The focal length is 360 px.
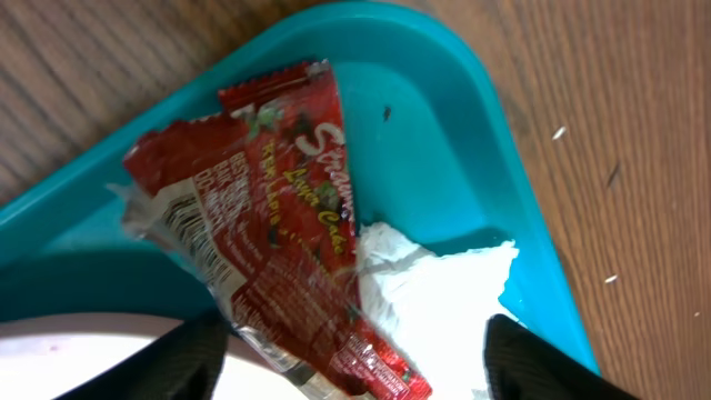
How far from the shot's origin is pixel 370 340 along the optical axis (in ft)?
0.40

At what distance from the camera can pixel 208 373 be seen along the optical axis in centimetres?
9.1

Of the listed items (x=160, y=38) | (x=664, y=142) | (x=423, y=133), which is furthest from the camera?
(x=664, y=142)

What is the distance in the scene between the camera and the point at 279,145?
92mm

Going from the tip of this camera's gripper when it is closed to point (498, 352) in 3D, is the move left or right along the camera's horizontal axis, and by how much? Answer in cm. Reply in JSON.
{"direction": "right", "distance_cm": 3.7}

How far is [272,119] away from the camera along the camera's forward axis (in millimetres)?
87

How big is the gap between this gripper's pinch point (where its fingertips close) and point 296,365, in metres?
0.02

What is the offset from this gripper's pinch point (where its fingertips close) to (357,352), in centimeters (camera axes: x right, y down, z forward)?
(0.1, 1.6, 2.3)

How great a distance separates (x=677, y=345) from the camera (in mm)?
232

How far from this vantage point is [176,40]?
99 millimetres

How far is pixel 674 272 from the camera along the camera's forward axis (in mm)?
201

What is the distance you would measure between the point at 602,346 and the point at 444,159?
6.67 inches

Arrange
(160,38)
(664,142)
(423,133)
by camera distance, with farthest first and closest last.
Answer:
1. (664,142)
2. (423,133)
3. (160,38)

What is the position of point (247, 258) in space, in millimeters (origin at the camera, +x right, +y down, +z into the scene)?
(-28, 14, 91)

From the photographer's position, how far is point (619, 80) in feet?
0.47

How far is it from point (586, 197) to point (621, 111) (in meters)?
0.04

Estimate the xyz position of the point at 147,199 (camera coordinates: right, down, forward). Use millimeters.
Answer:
(-41, 0, 70)

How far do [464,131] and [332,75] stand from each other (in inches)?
2.02

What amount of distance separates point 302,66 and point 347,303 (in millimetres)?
75

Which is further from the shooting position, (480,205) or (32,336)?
(480,205)

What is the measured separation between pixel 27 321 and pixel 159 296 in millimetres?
36

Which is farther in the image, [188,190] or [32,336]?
[32,336]

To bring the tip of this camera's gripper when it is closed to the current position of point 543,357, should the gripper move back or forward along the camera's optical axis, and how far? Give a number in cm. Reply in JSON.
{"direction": "back", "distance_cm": 2.4}

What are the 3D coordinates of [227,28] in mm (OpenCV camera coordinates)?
(-37, -49, 101)

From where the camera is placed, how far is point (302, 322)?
0.336 ft

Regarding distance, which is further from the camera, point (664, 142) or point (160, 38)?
point (664, 142)

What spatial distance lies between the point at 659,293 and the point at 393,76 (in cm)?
20.8
